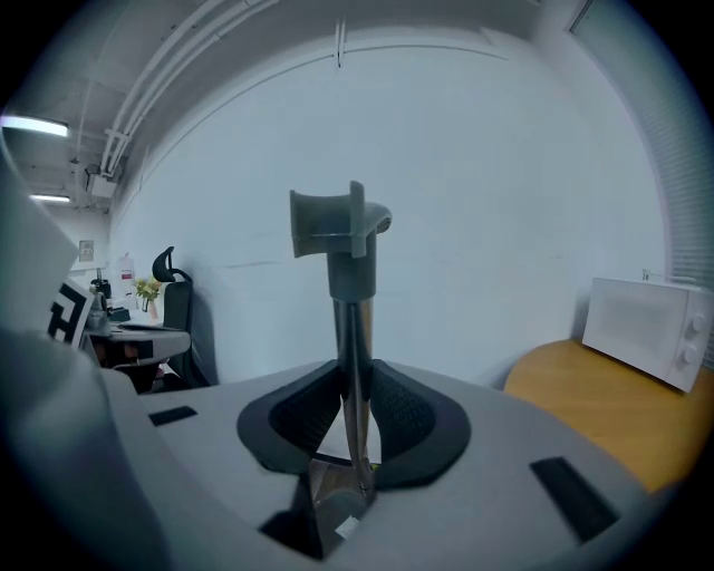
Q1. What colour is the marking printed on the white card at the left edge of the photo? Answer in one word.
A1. Black

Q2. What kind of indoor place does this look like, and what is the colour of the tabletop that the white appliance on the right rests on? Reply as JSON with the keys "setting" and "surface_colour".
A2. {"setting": "office or workspace", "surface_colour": "yellowish brown"}

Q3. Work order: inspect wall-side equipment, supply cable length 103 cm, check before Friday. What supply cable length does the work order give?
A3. The work order gives a supply cable length of 103 cm.

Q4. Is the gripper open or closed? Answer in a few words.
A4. It looks mostly closed.

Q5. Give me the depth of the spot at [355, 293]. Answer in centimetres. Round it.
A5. ~8cm

